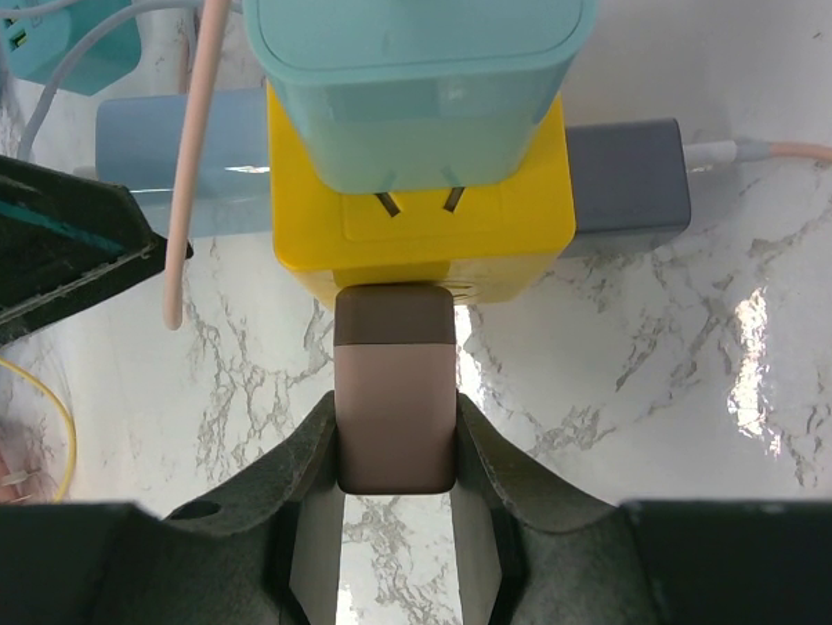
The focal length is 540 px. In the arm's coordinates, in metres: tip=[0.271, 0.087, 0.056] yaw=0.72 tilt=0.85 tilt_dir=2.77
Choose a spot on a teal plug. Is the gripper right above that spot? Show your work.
Teal plug: pixel (38, 43)
Where the gripper would land: (460, 372)
Offset right in the picture: about -0.171 m
Offset up in the picture: about 0.128 m
Picture right, in the arm's axes = (cos(yaw), sin(yaw)) = (cos(0.72), sin(0.72)) = (0.752, 0.659)
Picture up, in the arm's axes = (-sin(yaw), cos(yaw)) = (-0.659, 0.752)
Move = offset right * picture right + offset up * picture up = -0.171 * (0.752, 0.659) + 0.128 * (-0.659, 0.752) = (-0.213, -0.016) m
Goal = tip + move = (0.271, 0.087) + (-0.213, -0.016) = (0.058, 0.071) m
Length of the move = sqrt((-0.213)^2 + (-0.016)^2) = 0.214 m
Lined up (within 0.02 m)? 0.214 >= 0.02, so no
